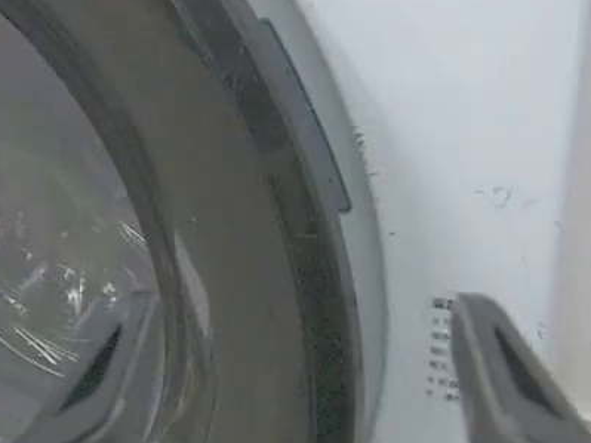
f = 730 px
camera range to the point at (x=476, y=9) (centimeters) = 23.1
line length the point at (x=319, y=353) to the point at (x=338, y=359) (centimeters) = 0.8
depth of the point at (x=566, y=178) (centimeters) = 23.7
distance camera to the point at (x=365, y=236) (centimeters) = 25.4
